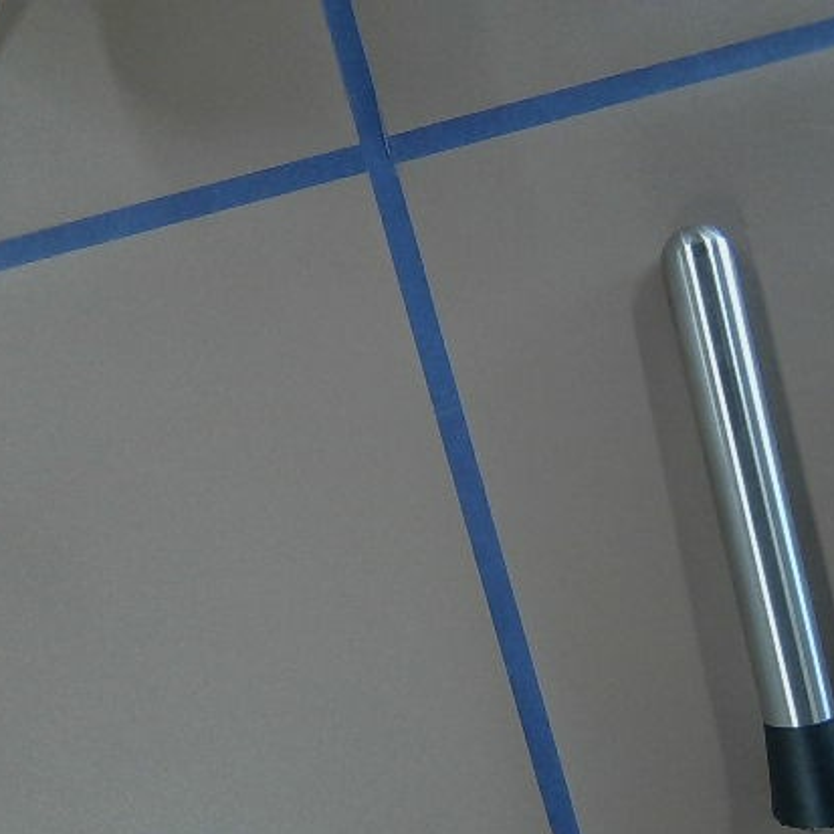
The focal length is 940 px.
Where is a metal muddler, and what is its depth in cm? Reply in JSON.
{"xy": [816, 786], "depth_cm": 32.6}
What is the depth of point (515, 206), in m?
0.331
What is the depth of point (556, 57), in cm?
32.9
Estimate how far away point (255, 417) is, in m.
0.333
